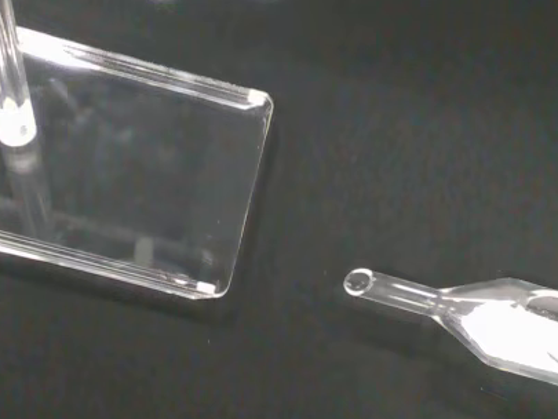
depth at the spot at pixel column 214, row 138 - 35.7 centimetres
Distance (the spot at pixel column 477, row 294, the spot at pixel column 190, row 17) - 17.5 centimetres
viewer distance to the spot at pixel column 86, row 345 - 31.5 centimetres
foreground pick, the spot at pixel column 393, row 389 vs the spot at pixel column 528, row 164 - the spot at pixel column 393, row 389
camera range to the spot at pixel column 307, row 233 - 34.8 centimetres
